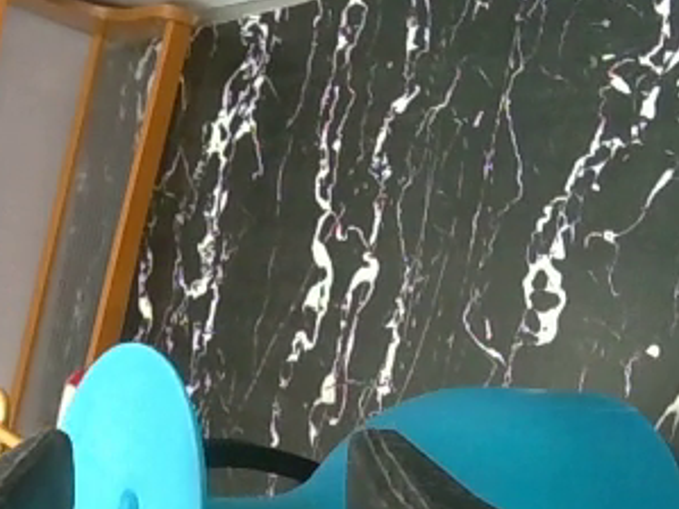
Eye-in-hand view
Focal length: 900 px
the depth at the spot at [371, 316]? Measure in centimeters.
52.8 centimeters

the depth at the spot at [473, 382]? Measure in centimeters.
46.2 centimeters

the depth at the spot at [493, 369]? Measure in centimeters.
45.4 centimeters

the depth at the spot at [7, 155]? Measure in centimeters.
84.3 centimeters

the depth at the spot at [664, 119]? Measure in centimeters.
41.2 centimeters

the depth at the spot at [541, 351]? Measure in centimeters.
43.6 centimeters

